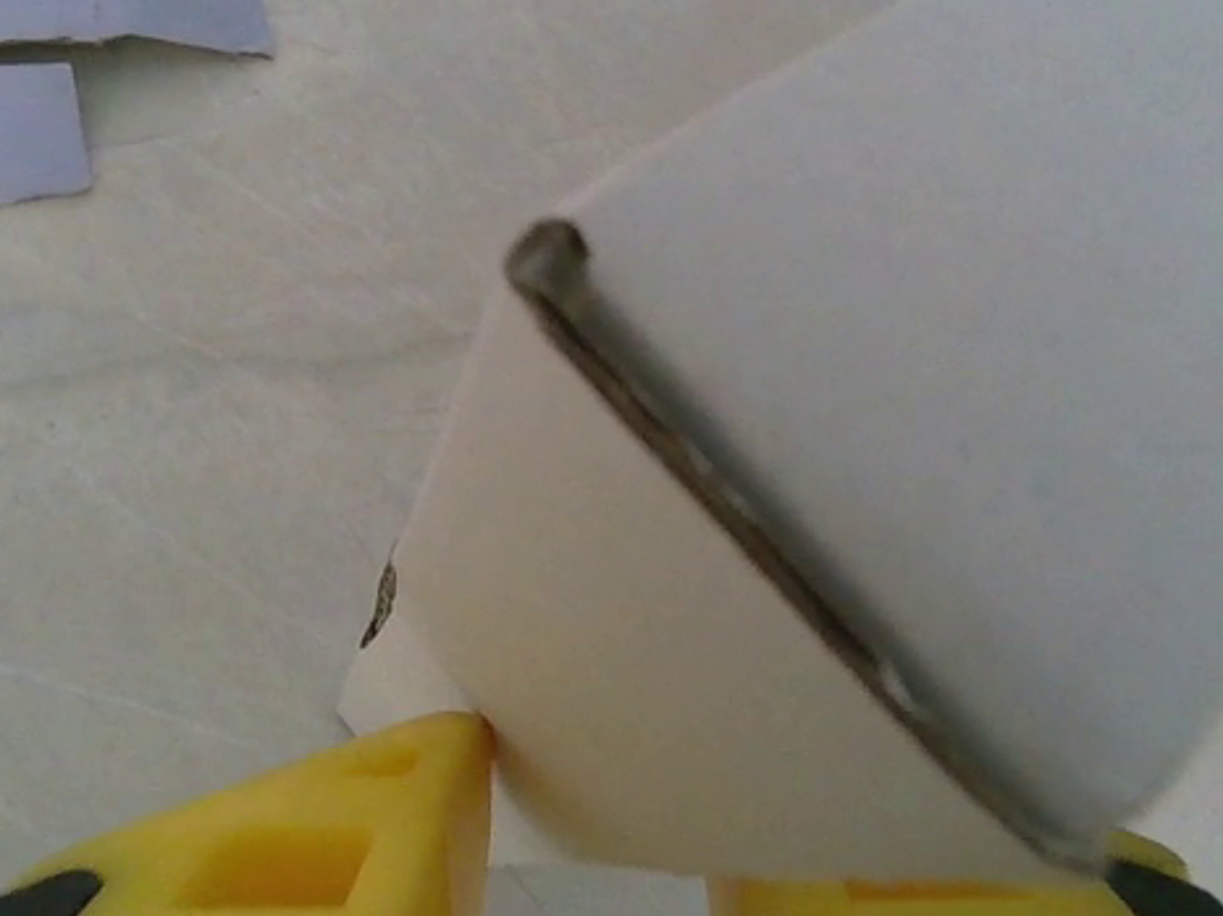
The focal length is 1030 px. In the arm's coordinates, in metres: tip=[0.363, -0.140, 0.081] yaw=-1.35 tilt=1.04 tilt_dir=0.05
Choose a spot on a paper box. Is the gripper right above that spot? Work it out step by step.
Paper box: at (919, 434)
Where the gripper would land: (594, 763)
Gap right in the picture ≈ -0.002 m
Gap up in the picture ≈ 0.002 m
Picture right, in the arm's axes = (cos(yaw), sin(yaw)) = (cos(-1.35), sin(-1.35)) = (0.219, -0.976)
Picture up, in the arm's axes = (-sin(yaw), cos(yaw)) = (0.976, 0.219)
Move = gap right × picture right + gap up × picture up = -0.002 × (0.219, -0.976) + 0.002 × (0.976, 0.219) = (0.002, 0.002) m
New position = tip + move = (0.363, -0.140) + (0.002, 0.002) = (0.365, -0.138) m
Length of the move = √(0.002² + 0.002²) = 0.003 m
Lined up (within 0.02 m)? 0.003 < 0.02, so yes
